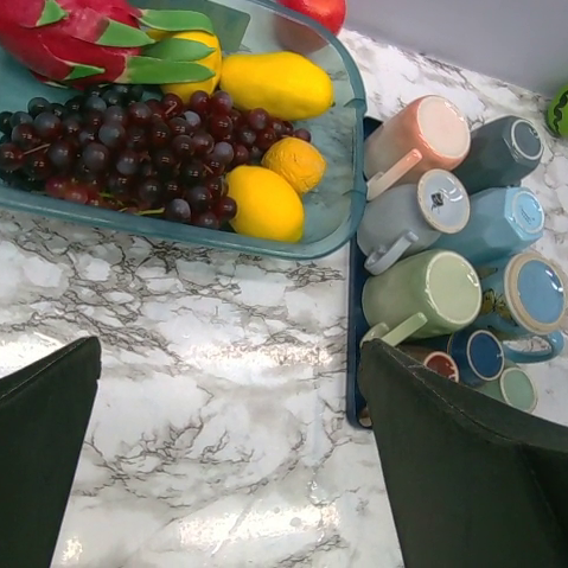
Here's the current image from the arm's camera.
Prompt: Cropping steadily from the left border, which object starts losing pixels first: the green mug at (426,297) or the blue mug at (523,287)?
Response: the green mug

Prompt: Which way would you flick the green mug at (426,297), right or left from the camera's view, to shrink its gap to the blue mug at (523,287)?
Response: right

